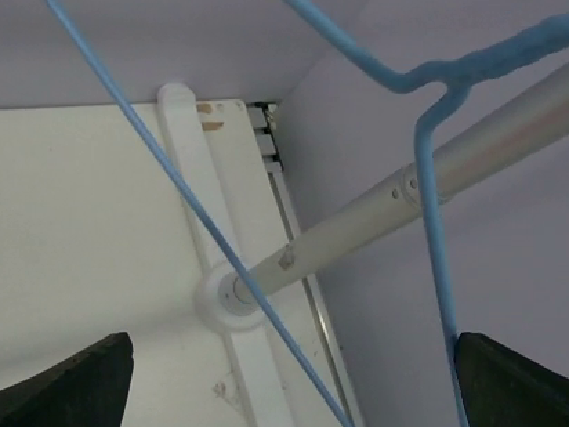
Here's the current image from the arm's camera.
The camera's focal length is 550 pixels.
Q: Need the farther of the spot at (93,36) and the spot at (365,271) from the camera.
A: The spot at (365,271)
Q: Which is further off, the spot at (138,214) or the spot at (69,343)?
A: The spot at (138,214)
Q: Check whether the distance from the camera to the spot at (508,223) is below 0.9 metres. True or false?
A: True
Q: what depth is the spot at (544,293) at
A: Around 0.349 metres
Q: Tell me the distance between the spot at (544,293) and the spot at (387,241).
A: Around 0.146 metres
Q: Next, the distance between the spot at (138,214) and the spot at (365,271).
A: Around 0.204 metres
